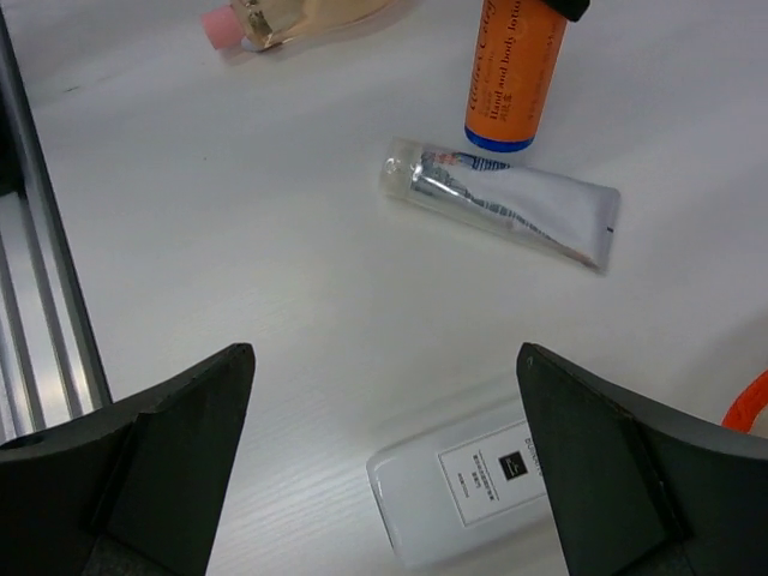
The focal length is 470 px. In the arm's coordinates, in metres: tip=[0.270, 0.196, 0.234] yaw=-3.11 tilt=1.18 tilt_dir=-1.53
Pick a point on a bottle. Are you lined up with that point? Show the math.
Bottle: pixel (468, 492)
Where the gripper would land, going straight down: (393, 406)
Offset right in the image ≈ 0.047 m
Offset up in the image ≈ -0.058 m
Image right, in the arm's axes = (cos(yaw), sin(yaw)) = (cos(-3.11), sin(-3.11)) = (-1.000, -0.032)
Image up, in the arm's axes = (-sin(yaw), cos(yaw)) = (0.032, -1.000)
Move = offset right · image right + offset up · image up = 0.047 · (-1.000, -0.032) + (-0.058) · (0.032, -1.000) = (-0.049, 0.056) m
Goal = tip + move = (0.270, 0.196) + (-0.049, 0.056) = (0.221, 0.252) m
Length of the move = √((-0.049)² + 0.056²) = 0.074 m
Lined up (within 0.02 m)? 0.074 ≥ 0.02, so no
